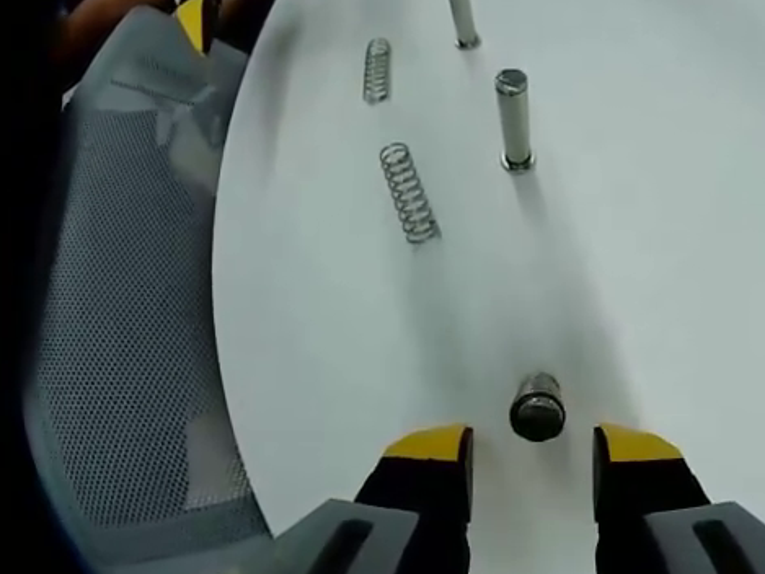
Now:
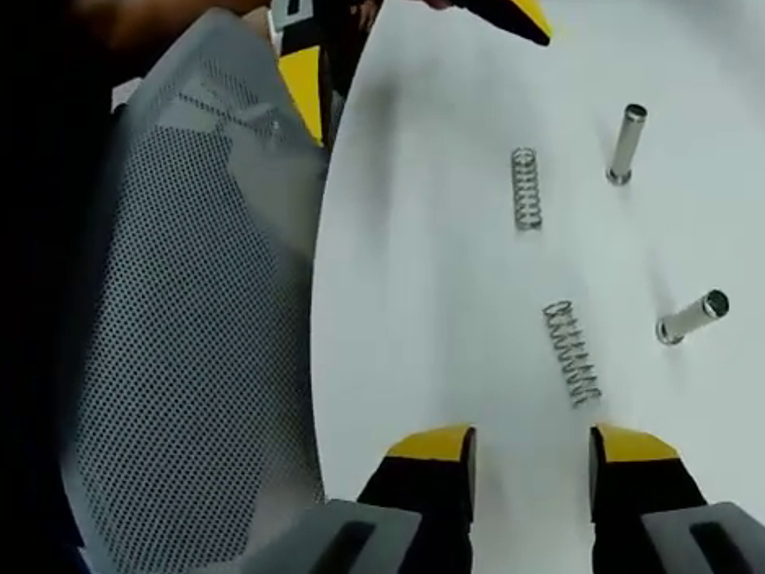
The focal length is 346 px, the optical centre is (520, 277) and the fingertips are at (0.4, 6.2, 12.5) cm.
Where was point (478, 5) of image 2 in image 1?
out of view
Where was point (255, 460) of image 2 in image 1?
[180, 411]
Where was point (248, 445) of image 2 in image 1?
[174, 396]
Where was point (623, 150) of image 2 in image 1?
[460, 15]
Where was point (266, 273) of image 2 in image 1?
[184, 224]
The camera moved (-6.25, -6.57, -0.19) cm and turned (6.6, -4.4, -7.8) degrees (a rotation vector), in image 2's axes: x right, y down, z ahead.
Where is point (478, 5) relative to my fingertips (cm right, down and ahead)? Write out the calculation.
In image 1: out of view, so can't triangulate
Estimated depth ≈ 14.3 cm
Right of the camera ≈ -2.3 cm
Down from the camera ≈ -14.7 cm
Offset = (right, down, depth) - fingertips = (-2.3, -14.7, 14.3) - (0.4, 6.2, 12.5) = (-2.7, -20.9, 1.8) cm
Between the fingers? no
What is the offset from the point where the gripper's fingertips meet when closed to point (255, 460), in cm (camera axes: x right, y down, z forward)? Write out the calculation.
In image 1: (180, 411)
Lens distortion: too large to triangulate
Estimated depth ≈ 14.9 cm
Right of the camera ≈ -17.1 cm
Down from the camera ≈ 11.8 cm
Offset = (right, down, depth) - fingertips = (-17.1, 11.8, 14.9) - (0.4, 6.2, 12.5) = (-17.5, 5.6, 2.4) cm
Between the fingers? no
